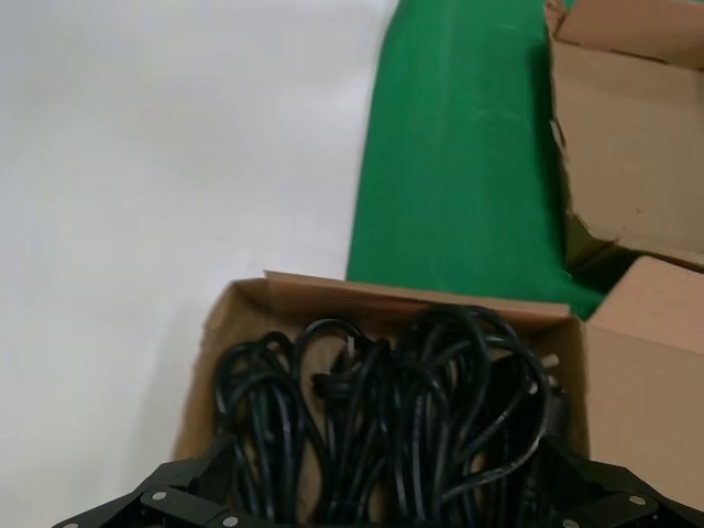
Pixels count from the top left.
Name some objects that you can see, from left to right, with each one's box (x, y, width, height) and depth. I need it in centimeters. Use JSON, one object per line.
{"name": "brown cardboard box", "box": [175, 273, 412, 239], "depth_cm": 26.6}
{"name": "black cable bundle", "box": [215, 306, 336, 222], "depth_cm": 20.9}
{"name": "green mat", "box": [348, 0, 255, 317], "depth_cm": 33.4}
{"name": "brown cardboard box", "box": [546, 0, 158, 272], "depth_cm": 40.0}
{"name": "brown cardboard box", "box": [586, 257, 118, 253], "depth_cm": 26.0}

